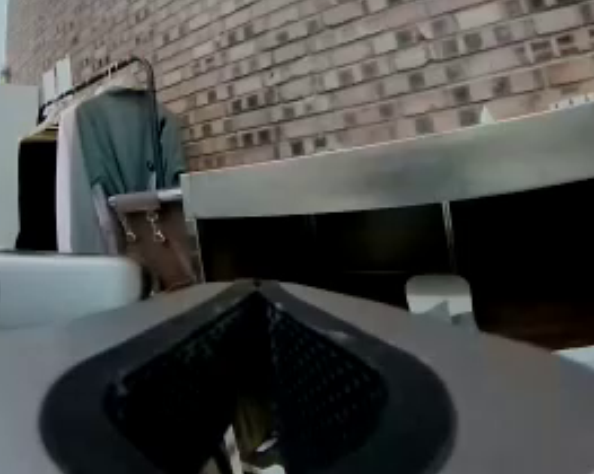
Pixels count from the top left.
Prompt: How long would a straight line from the spot at <498, 136> to the spot at <396, 48> be (mm)? No need to be exact. Tell me briefly.
Response: Around 599 millimeters, point to point.

Prompt: Now determine: the spot at <342, 192> or the spot at <236, 145>, which is farther from the camera? Tell me briefly.
Response: The spot at <236, 145>, it's more distant.

Prompt: Depth of the spot at <100, 111> from the viewer (mm)? No need to be exact. Tell me briefly.
Response: Roughly 897 millimeters from the viewpoint.

Prompt: Is it the case that the spot at <581, 127> lies farther from the camera than the spot at <396, 48>? Yes or no?
Response: No.

Prompt: how far away is the spot at <351, 113> from the camera in this shot
Measure in mm. No need to be exact. Tell me briefly.
Response: Looks like 906 millimeters.

Prompt: Estimate the camera's range to the spot at <498, 136>. Measure in mm. No need to be exact. Tell me briefly.
Response: It's roughly 339 millimeters from the lens.

